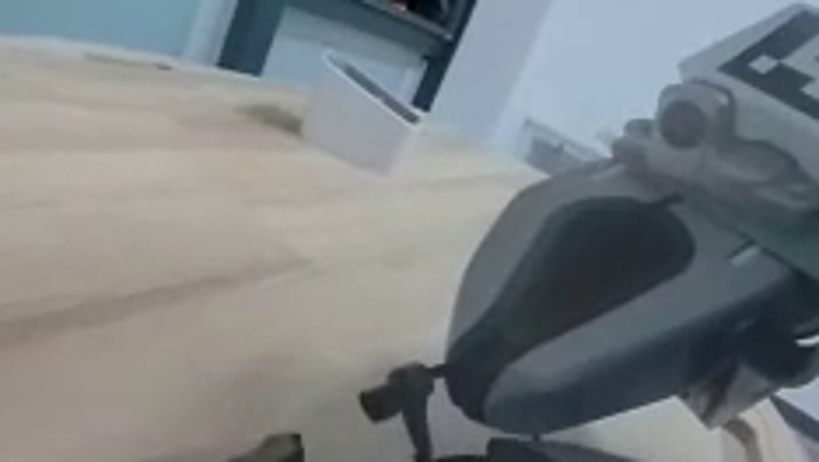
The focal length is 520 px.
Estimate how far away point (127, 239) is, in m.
0.25
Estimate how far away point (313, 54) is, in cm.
146.8
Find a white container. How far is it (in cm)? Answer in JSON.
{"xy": [358, 117], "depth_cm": 54.7}
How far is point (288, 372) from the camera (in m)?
0.21
